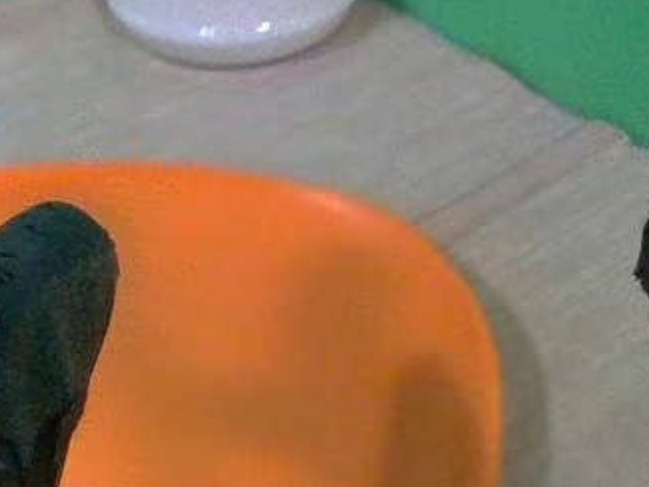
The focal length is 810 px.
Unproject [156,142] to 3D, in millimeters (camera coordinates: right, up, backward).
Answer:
(-61, 37, -291)

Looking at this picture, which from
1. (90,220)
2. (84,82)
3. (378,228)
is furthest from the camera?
(84,82)

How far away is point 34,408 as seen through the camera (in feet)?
0.249

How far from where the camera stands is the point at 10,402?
0.071m

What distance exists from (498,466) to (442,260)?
0.060 m

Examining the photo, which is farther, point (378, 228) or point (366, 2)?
point (366, 2)

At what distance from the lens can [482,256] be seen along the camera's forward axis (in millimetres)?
242

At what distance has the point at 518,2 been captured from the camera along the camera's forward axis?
28.8 cm

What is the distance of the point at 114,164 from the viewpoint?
0.860ft

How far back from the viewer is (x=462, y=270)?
9.37 inches

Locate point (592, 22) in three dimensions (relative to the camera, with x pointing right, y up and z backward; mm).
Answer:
(89, 74, -265)

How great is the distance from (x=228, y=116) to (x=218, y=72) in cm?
3.0

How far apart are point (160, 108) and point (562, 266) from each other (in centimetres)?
15.9

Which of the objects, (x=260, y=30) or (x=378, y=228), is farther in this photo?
(x=260, y=30)

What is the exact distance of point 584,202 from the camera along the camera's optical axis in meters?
0.257

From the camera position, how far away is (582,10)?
0.266 meters

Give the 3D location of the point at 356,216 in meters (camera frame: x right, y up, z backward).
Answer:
(0.009, 0.008, -0.240)

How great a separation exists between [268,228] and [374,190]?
0.138ft

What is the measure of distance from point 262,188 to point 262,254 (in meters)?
0.025

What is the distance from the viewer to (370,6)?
34.9 centimetres

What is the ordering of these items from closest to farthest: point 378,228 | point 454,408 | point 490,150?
point 454,408 < point 378,228 < point 490,150

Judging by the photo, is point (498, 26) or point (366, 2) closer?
point (498, 26)

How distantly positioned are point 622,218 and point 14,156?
8.17 inches
